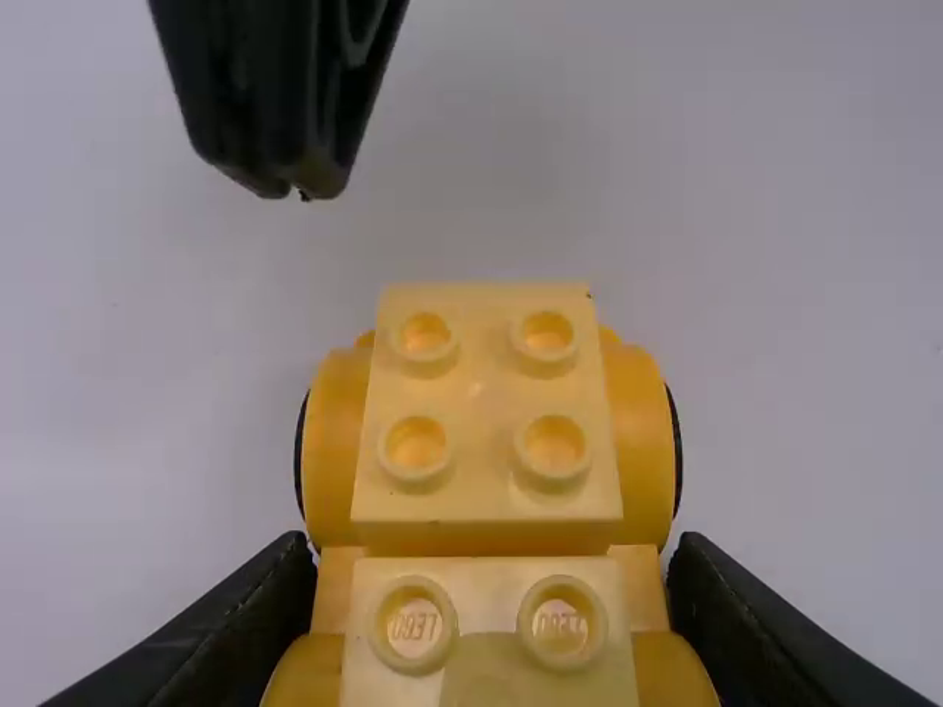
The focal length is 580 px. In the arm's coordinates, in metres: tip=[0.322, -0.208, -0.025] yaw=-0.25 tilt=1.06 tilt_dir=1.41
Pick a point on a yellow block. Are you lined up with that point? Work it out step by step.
Yellow block: at (486, 457)
Going straight down, the gripper lands at: (487, 567)
Gap right in the picture ≈ 0.005 m
Gap up in the picture ≈ 0.006 m
Picture right, in the arm's axes = (cos(yaw), sin(yaw)) = (cos(-0.25), sin(-0.25)) = (0.969, -0.247)
Picture up, in the arm's axes = (-sin(yaw), cos(yaw)) = (0.247, 0.969)
Move = gap right · picture right + gap up · picture up = 0.005 · (0.969, -0.247) + 0.006 · (0.247, 0.969) = (0.006, 0.005) m
Goal = tip + move = (0.322, -0.208) + (0.006, 0.005) = (0.328, -0.203) m
Distance to move = √(0.006² + 0.005²) = 0.008 m
Lined up (within 0.02 m)? 0.008 < 0.02, so yes
